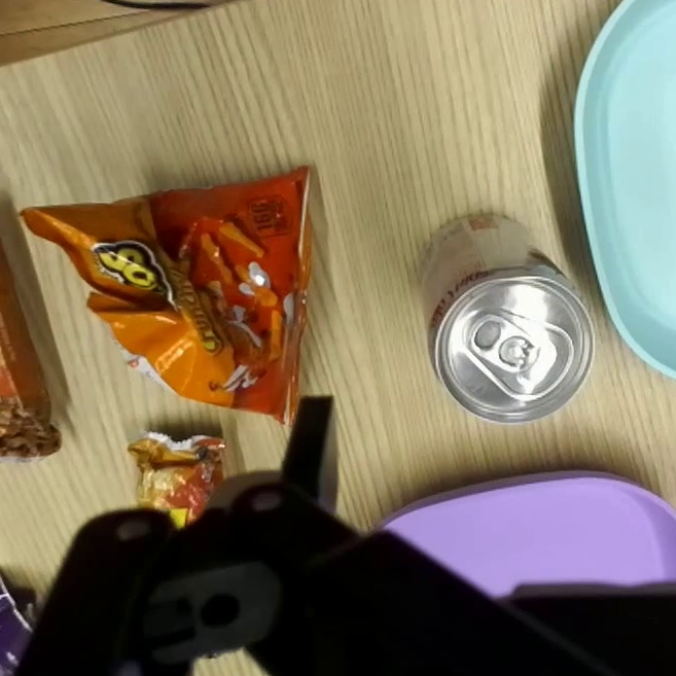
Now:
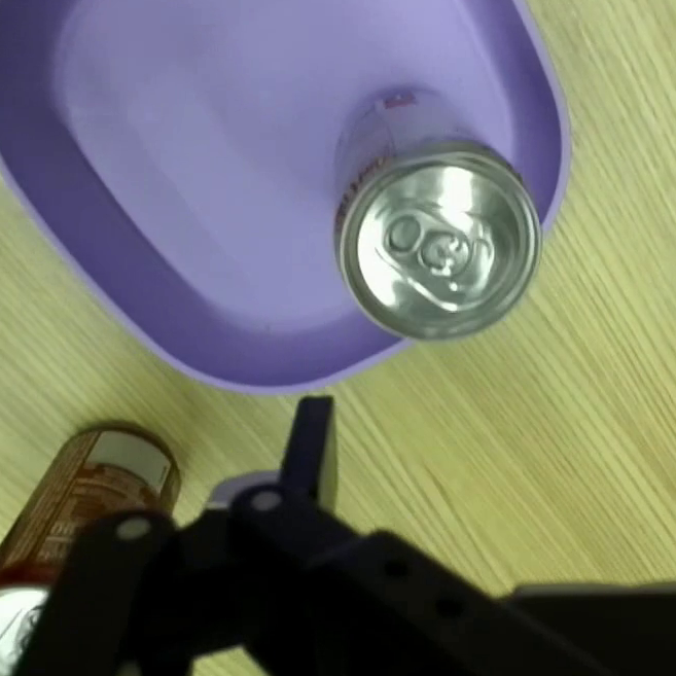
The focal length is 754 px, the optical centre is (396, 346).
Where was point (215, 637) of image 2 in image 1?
on the gripper
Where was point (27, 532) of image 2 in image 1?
out of view
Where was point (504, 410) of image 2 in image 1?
out of view
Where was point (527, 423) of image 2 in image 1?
out of view
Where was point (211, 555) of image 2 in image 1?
on the gripper
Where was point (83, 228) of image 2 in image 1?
hidden
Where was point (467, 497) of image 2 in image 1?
out of view
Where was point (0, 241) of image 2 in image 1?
hidden
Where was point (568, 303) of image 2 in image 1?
out of view
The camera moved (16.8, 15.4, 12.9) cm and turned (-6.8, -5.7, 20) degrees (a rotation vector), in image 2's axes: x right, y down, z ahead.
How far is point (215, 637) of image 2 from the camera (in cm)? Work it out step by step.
Match in image 1: it moves with the camera, so can't triangulate
Depth ≈ 11.9 cm
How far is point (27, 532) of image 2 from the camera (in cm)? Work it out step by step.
Match in image 1: out of view, so can't triangulate
Depth ≈ 27.4 cm
